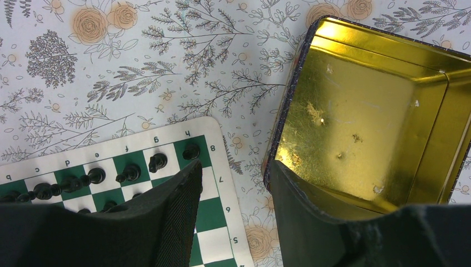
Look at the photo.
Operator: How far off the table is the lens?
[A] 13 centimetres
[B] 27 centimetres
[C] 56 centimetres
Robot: B
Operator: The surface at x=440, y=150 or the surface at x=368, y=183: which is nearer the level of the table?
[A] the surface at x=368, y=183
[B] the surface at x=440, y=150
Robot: A
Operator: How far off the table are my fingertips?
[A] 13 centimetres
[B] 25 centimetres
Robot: A
